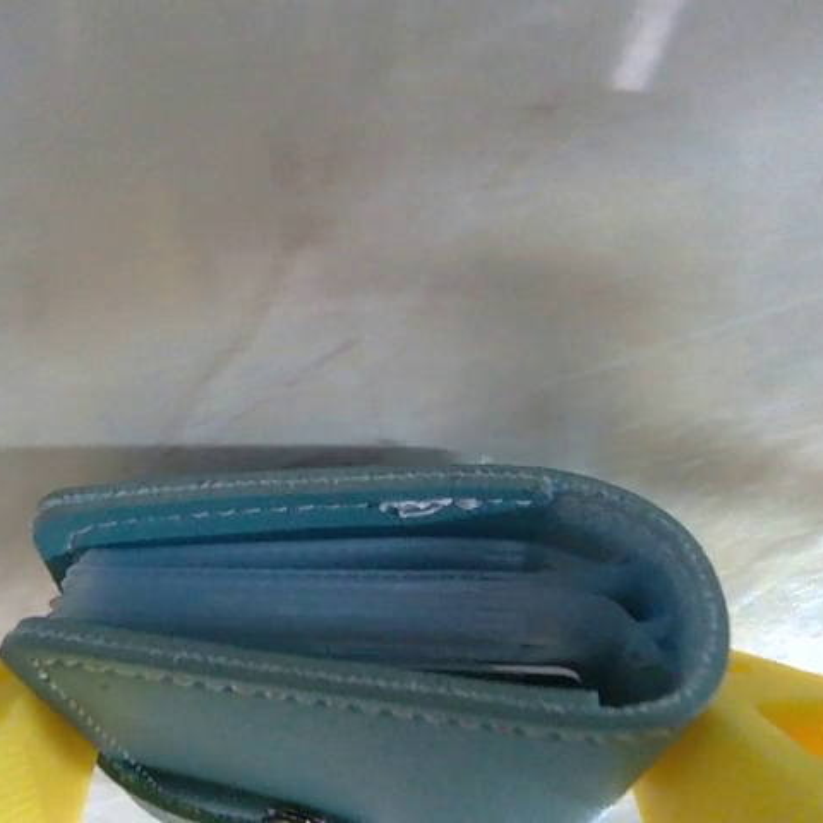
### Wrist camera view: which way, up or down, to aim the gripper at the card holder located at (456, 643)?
Up

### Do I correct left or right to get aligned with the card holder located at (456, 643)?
Right

